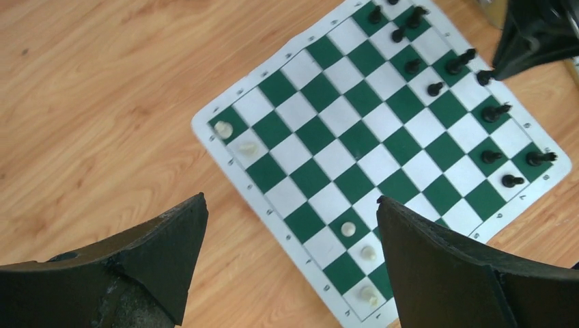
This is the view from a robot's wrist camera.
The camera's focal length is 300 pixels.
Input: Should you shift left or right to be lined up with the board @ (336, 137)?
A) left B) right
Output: B
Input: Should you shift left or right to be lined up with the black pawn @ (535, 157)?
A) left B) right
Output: B
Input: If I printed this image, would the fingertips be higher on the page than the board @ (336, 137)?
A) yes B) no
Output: B
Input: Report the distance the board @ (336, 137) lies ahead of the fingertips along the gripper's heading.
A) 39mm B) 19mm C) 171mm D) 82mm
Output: C
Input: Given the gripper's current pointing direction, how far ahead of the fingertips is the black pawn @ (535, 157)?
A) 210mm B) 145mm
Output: B
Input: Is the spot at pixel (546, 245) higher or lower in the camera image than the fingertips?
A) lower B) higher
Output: A
